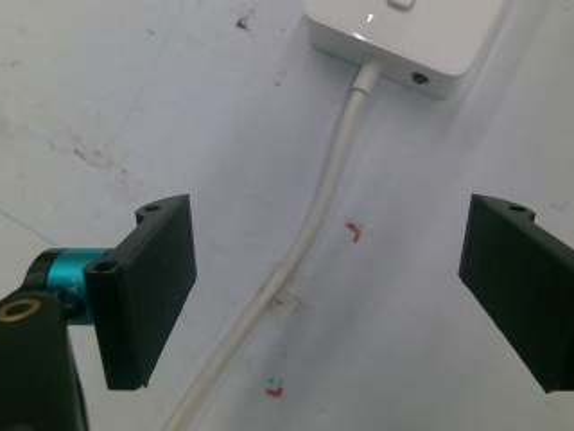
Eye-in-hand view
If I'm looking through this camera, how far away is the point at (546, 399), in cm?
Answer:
~18.5 cm.
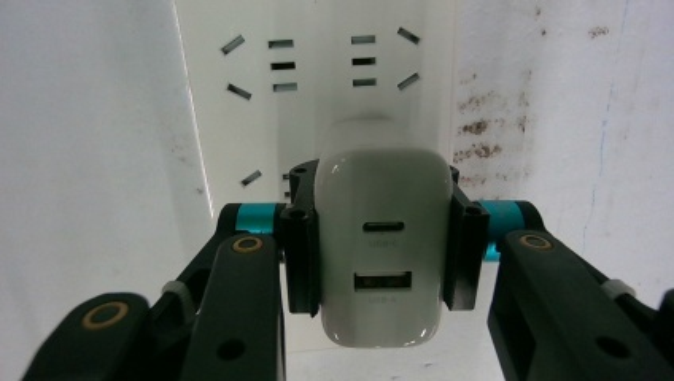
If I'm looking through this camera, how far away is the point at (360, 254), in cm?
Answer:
~8.2 cm.
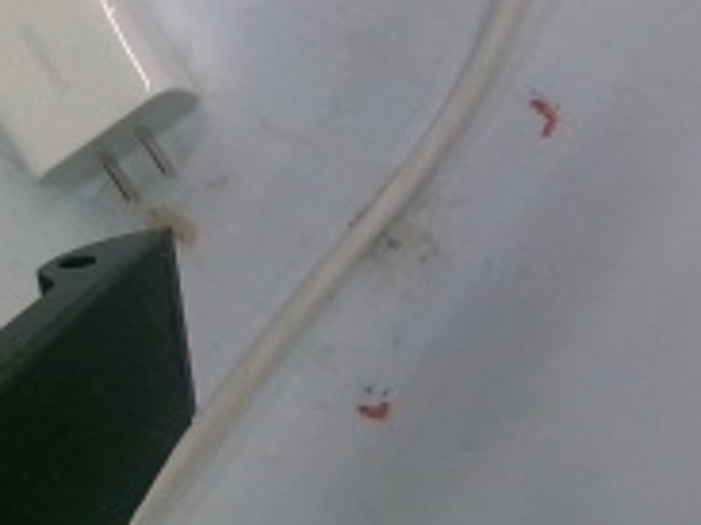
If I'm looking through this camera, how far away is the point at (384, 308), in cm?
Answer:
~24.0 cm.
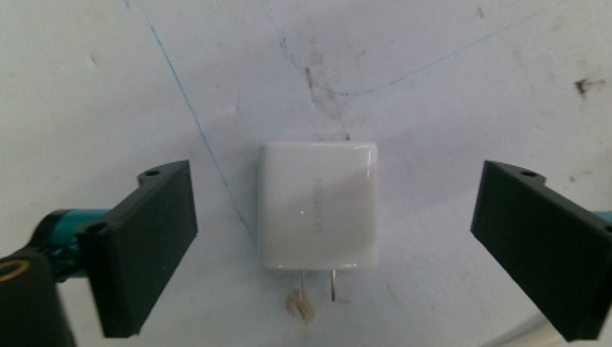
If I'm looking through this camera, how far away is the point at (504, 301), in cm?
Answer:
~14.6 cm.
